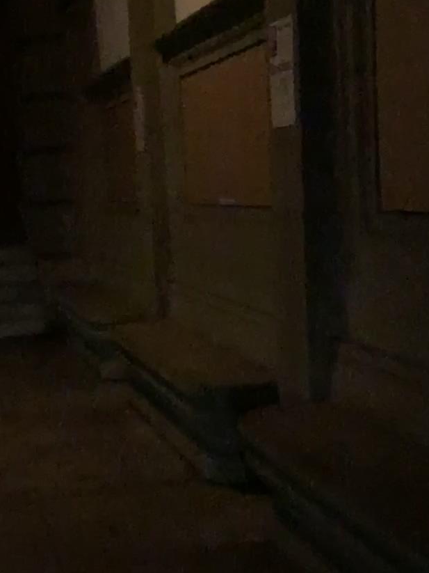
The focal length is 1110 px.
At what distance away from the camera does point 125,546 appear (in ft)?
13.9

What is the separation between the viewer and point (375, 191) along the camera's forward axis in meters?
4.13

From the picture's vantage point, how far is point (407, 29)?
3790 mm

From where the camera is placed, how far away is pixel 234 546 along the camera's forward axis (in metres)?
4.18

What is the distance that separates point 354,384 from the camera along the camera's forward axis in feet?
14.2

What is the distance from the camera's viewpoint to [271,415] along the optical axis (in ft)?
13.8
